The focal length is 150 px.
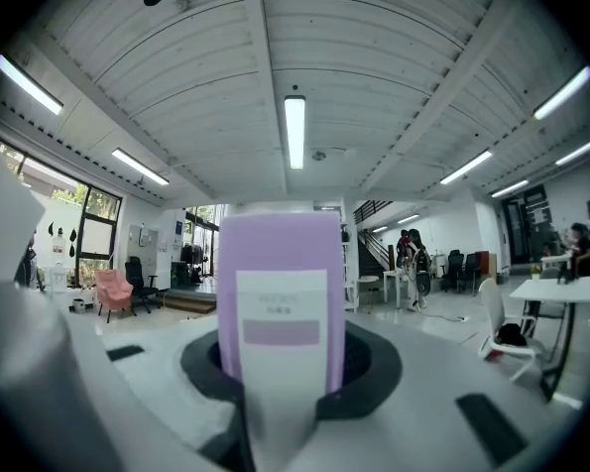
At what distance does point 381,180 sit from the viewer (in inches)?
124.02

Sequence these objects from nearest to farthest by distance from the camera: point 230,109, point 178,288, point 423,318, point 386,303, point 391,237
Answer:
1. point 230,109
2. point 423,318
3. point 386,303
4. point 178,288
5. point 391,237

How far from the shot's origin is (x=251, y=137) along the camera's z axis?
1.920 m

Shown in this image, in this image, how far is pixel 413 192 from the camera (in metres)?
3.500

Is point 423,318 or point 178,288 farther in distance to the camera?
point 178,288

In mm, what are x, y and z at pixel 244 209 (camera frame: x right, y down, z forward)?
(-1801, -937, 5129)

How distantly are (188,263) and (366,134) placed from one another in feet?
19.007

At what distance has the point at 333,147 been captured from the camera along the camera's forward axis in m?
2.160

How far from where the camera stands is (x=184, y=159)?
2.152m

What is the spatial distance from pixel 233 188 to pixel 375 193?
3.597m

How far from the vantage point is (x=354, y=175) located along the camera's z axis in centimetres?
299.0

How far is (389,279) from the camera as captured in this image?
3.301 metres

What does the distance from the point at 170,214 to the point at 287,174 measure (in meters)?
3.826

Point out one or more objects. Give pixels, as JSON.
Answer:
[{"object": "folder", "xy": [280, 300]}]

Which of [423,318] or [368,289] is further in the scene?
[368,289]

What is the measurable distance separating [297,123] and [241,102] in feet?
2.434

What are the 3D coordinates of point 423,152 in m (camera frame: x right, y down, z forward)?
(2.330, -1.512, 2.000)

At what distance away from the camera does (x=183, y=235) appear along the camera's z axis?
4416 mm
